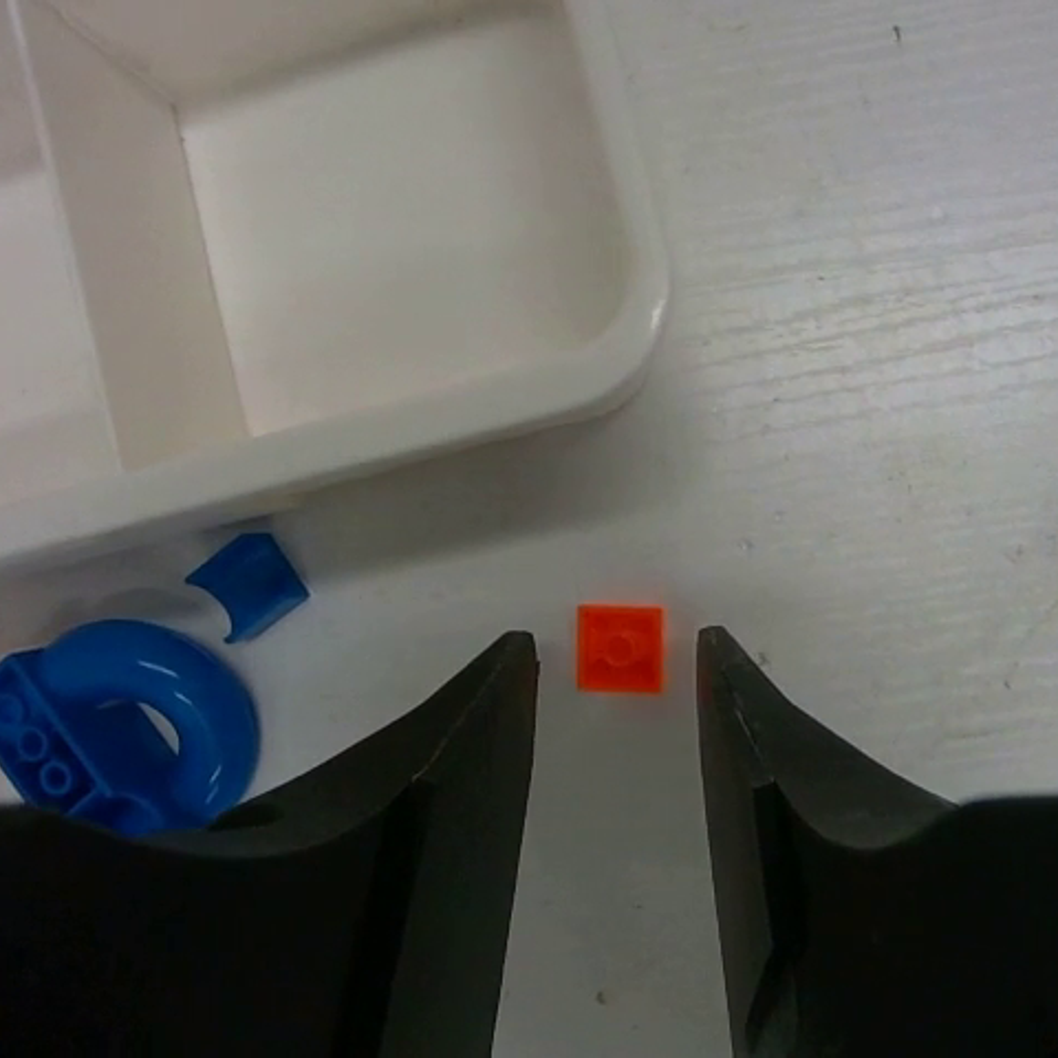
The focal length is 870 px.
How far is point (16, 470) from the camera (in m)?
0.179
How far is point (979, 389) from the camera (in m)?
0.157
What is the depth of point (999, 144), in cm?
15.5
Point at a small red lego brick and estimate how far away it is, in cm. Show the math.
Location: (620, 638)
Edge pixels: (578, 649), (664, 649)
Apparent size = 664 - 578 = 86 px
Real size ≈ 1.6 cm
Distance = focal length * real size / apparent size = 870 * 1.6 / 86 = 16.2 cm
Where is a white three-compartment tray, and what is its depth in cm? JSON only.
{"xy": [272, 247], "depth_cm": 17.0}
